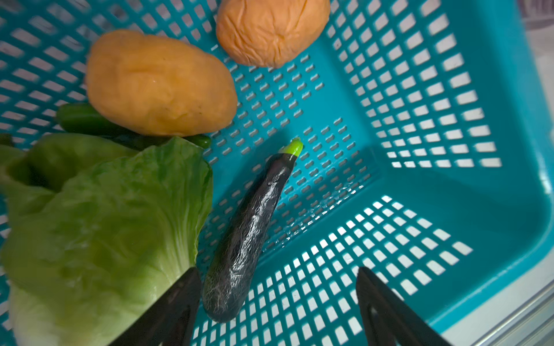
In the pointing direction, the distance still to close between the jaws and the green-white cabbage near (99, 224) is 1.6 centimetres.
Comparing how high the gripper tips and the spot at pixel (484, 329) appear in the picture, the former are higher.
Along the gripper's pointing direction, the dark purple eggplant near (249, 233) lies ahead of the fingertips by 6.4 centimetres.
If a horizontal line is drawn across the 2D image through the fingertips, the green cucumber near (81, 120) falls above it.
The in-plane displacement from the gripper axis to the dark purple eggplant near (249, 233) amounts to 2.4 centimetres left and 3.2 centimetres down.
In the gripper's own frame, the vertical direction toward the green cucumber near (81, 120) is up.
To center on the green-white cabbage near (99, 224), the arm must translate left.
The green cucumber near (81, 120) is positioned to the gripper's left.
